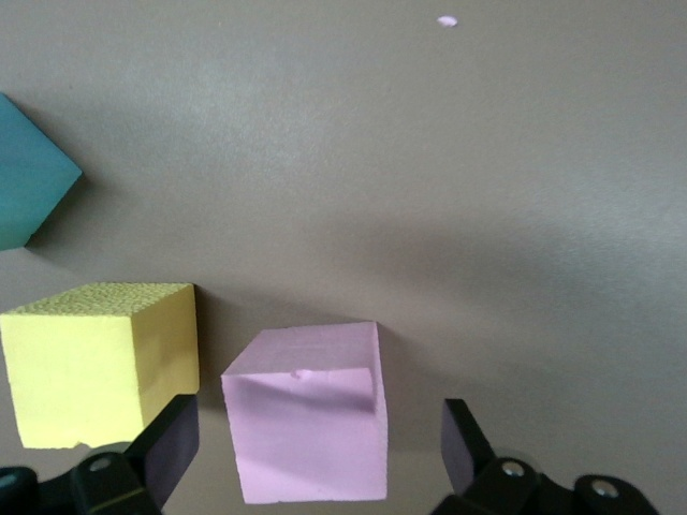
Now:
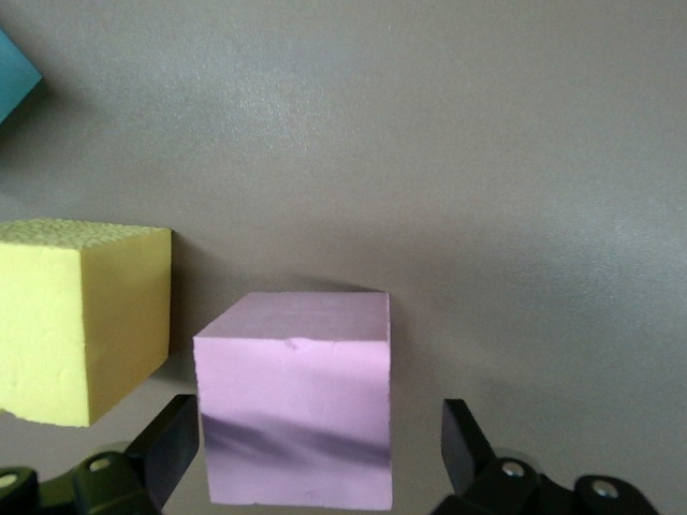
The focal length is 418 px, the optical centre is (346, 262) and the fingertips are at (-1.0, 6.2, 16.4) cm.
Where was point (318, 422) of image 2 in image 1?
[322, 433]
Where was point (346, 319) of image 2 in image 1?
[339, 349]
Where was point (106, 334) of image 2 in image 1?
[153, 376]
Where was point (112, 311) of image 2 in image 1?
[155, 358]
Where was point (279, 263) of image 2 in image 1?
[285, 303]
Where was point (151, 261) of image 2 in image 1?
[181, 313]
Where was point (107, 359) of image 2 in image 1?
[155, 396]
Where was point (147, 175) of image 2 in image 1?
[171, 241]
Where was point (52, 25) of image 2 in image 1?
[87, 130]
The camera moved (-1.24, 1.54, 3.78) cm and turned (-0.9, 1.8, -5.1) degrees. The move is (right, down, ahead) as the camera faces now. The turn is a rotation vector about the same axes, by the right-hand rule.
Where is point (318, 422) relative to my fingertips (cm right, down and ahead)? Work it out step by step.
Same point in image 1: (322, 433)
Lens distortion: small
Corrected for the turn = (322, 433) rotated by (0.9, -1.8, 5.1) degrees = (294, 422)
Shift in x = 294 - 318 = -24 px
Pixels from centre = 294 - 346 = -52 px
Depth = (focal length * move right - pixels from centre * move ahead) / shift = (418 * (-1.24) - (-52) * 3.78) / (-24) = (-518.32 - (-196.56)) / (-24) = -321.76 / (-24) = 13.4 cm
Right of the camera = (x - centre x) * depth / focal length = (318 - 346) * 13.4 / 418 = -0.9 cm
Down from the camera = (y - centre y) * depth / focal length = (422 - 262) * 13.4 / 418 = 5.1 cm
Offset = (right, down, depth) - fingertips = (-0.9, 5.1, 13.4) - (-1.0, 6.2, 16.4) = (0.1, -1.1, -3.0) cm
Between the fingers? maybe
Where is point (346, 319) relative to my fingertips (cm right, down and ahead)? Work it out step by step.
Same point in image 1: (339, 349)
Lens distortion: small
Corrected for the turn = (339, 349) rotated by (0.9, -1.8, 5.1) degrees = (319, 341)
Shift in x = 319 - 346 = -27 px
Pixels from centre = 319 - 346 = -27 px
Depth = (focal length * move right - pixels from centre * move ahead) / shift = (418 * (-1.24) - (-27) * 3.78) / (-27) = (-518.32 - (-102.06)) / (-27) = -416.26 / (-27) = 15.4 cm
Right of the camera = (x - centre x) * depth / focal length = (346 - 346) * 15.4 / 418 = 0.0 cm
Down from the camera = (y - centre y) * depth / focal length = (319 - 262) * 15.4 / 418 = 2.1 cm
Offset = (right, down, depth) - fingertips = (0.0, 2.1, 15.4) - (-1.0, 6.2, 16.4) = (1.0, -4.1, -1.0) cm
Between the fingers? no
